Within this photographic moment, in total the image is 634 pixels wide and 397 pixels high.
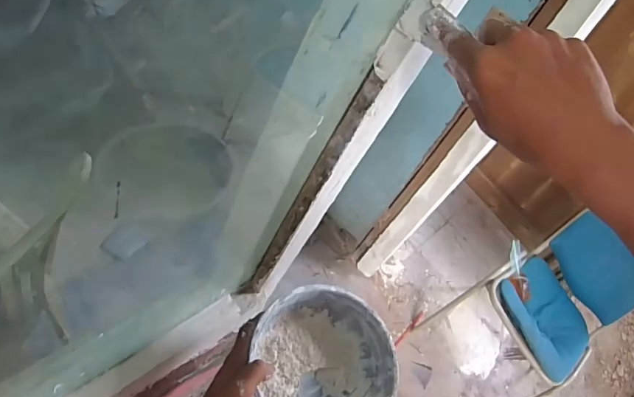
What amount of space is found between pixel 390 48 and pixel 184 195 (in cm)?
139.7

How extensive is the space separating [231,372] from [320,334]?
6.31 inches

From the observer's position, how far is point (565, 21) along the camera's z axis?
0.887 meters

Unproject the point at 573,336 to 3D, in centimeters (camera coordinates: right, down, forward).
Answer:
(89.8, 48.3, 135.8)

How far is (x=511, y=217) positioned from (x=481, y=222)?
0.239 metres

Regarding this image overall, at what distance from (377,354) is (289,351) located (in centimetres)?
11.7

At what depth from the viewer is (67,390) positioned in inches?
18.01

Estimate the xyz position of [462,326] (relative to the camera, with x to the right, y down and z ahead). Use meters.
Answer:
(0.587, 0.518, 1.720)

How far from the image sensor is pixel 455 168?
4.174 ft

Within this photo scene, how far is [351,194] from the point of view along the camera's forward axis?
1487mm

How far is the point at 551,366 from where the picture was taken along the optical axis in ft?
3.980

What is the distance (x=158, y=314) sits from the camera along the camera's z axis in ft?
1.865

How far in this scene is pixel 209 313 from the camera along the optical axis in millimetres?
599

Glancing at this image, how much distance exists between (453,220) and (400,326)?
0.684 m

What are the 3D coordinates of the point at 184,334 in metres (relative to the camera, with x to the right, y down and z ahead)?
(-0.180, 0.183, 0.576)

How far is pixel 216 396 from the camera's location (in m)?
0.429

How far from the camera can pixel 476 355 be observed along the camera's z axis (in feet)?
5.425
